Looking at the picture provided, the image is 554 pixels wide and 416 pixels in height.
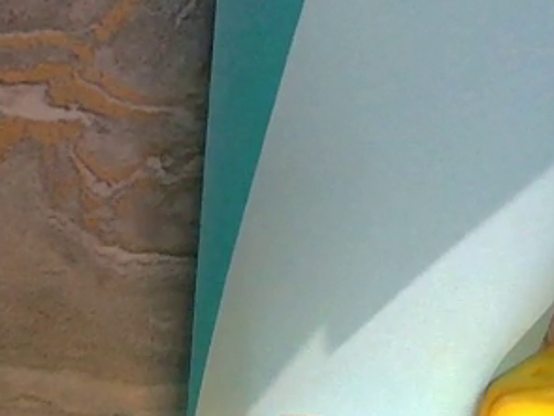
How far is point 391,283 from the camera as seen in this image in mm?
123

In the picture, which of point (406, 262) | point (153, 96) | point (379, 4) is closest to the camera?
point (153, 96)

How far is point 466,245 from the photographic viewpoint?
0.447ft

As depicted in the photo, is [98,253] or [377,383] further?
[377,383]

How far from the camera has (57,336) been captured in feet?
0.261

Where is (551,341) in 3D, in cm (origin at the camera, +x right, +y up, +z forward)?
(6.0, -2.9, 17.1)

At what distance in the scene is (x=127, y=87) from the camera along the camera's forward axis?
3.03 inches

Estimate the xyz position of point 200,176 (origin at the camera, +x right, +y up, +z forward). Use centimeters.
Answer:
(-0.9, 0.4, 8.8)

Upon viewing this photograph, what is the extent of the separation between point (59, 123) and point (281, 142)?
0.108ft

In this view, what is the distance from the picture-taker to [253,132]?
9.2 centimetres

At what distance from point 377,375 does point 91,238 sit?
0.066 meters

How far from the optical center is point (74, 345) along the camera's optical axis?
81mm

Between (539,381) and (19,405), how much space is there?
0.109 meters

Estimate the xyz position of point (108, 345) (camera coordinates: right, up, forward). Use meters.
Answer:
(-0.020, -0.016, 0.085)

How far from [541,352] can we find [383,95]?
0.086 metres

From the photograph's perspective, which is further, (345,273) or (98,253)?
(345,273)

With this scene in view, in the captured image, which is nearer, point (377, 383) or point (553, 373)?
point (377, 383)

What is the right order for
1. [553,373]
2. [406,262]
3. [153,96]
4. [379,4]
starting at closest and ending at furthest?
[153,96] < [379,4] < [406,262] < [553,373]

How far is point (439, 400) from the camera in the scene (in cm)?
14.4

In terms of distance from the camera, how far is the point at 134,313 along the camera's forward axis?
8.6 cm

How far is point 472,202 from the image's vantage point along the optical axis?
5.27 inches

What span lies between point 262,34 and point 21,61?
32 millimetres

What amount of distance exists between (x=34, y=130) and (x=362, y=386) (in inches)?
3.00
